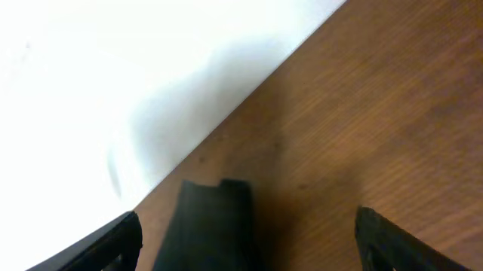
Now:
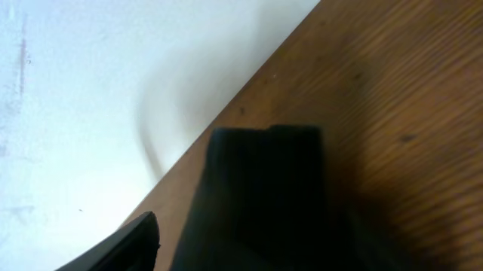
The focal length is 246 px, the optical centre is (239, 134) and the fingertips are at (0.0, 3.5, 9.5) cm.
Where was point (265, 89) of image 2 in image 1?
[219, 145]
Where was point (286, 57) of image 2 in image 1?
[233, 124]
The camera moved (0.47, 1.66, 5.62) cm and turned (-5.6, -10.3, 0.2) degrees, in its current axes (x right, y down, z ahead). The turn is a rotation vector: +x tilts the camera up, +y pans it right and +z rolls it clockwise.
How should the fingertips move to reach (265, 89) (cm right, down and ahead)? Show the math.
In image 1: (219, 145)
Lens distortion: small
Without the rotation = (219, 145) rotated by (5.6, 10.3, -0.2) degrees = (263, 121)
Disparity in y = 121 − 89 = 32 px
Pixels from centre = 121 − 134 = -13 px
Depth = (focal length × move down − pixels from centre × move ahead) / disparity = (246 × 1.66 − (-13) × 5.62) / 32 = (408.36 − (-73.06)) / 32 = 481.42 / 32 = 15.0 cm
Right of the camera = (x − centre x) × depth / focal length = (265 − 239) × 15.0 / 246 = 1.6 cm
Down from the camera = (y − centre y) × depth / focal length = (89 − 134) × 15.0 / 246 = -2.7 cm
Offset = (right, down, depth) − fingertips = (1.6, -2.7, 15.0) − (0.0, 3.5, 9.5) = (1.6, -6.2, 5.5) cm
If I closed now, would that point be between the fingertips? no
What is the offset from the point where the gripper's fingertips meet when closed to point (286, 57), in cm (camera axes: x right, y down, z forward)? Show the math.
In image 1: (233, 124)
Lens distortion: small
Without the rotation = (233, 124) rotated by (5.6, 10.3, -0.2) degrees = (278, 99)
Disparity in y = 99 − 57 = 42 px
Pixels from centre = 99 − 134 = -35 px
Depth = (focal length × move down − pixels from centre × move ahead) / disparity = (246 × 1.66 − (-35) × 5.62) / 42 = (408.36 − (-196.7)) / 42 = 605.06 / 42 = 14.4 cm
Right of the camera = (x − centre x) × depth / focal length = (286 − 239) × 14.4 / 246 = 2.8 cm
Down from the camera = (y − centre y) × depth / focal length = (57 − 134) × 14.4 / 246 = -4.5 cm
Offset = (right, down, depth) − fingertips = (2.8, -4.5, 14.4) − (0.0, 3.5, 9.5) = (2.8, -8.0, 4.9) cm
If I closed now, would that point be between the fingertips? no
